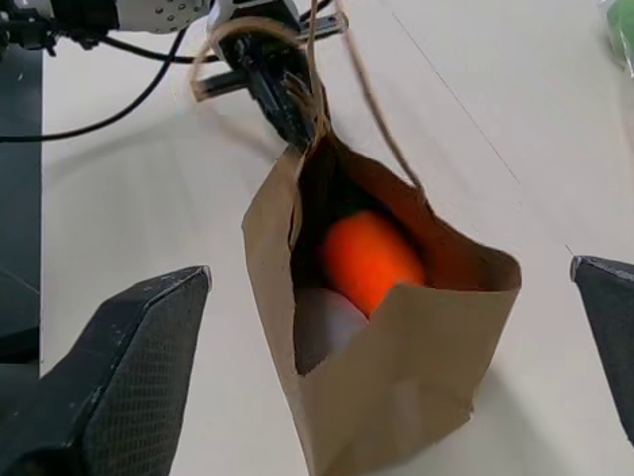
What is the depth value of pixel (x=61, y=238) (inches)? Around 16.8 inches.
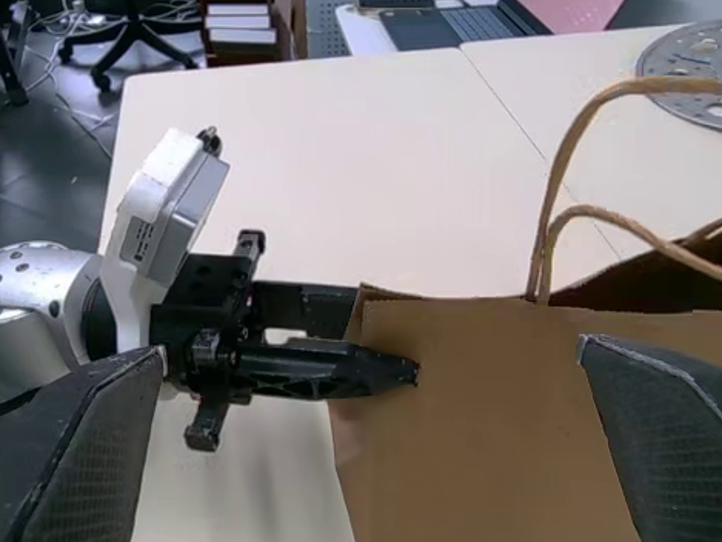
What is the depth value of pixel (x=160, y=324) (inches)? Around 8.9 inches.
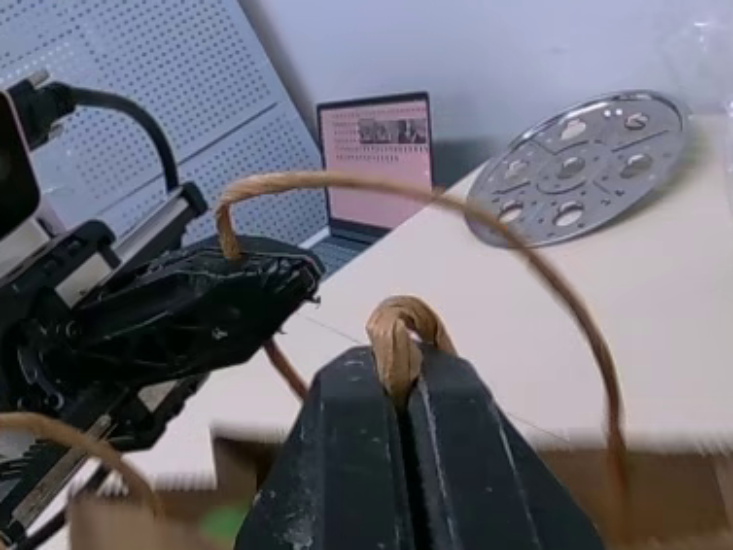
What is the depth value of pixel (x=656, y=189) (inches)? Around 25.1 inches.
